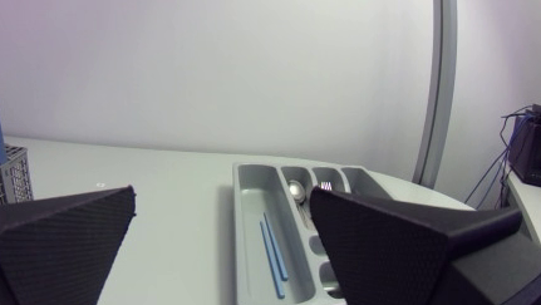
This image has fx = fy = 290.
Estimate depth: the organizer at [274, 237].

427 mm

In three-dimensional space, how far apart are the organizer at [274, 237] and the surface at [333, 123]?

518 mm

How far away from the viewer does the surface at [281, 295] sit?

304 mm

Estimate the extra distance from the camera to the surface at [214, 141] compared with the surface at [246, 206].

292 mm

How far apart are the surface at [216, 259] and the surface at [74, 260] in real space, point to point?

329 mm

